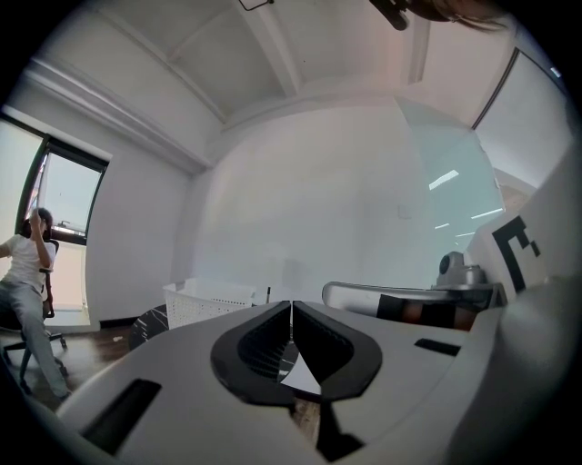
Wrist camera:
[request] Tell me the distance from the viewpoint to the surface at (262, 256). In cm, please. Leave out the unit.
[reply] 98.8
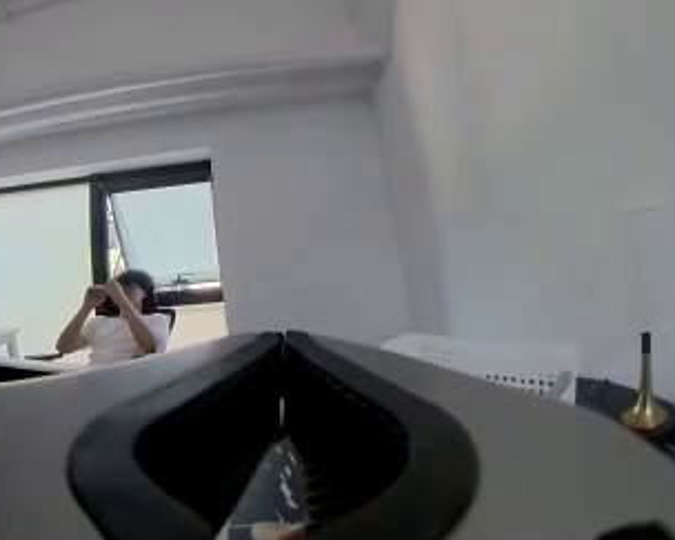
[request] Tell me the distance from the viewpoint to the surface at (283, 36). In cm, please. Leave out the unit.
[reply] 168.3
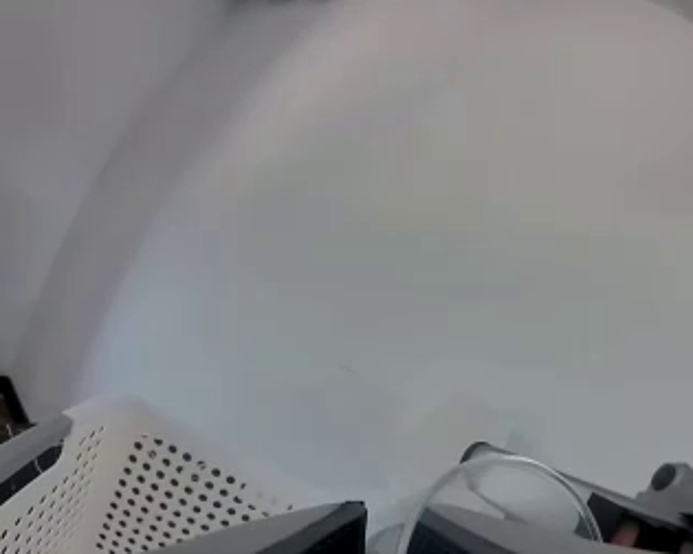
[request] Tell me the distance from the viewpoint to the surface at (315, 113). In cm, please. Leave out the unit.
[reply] 88.8
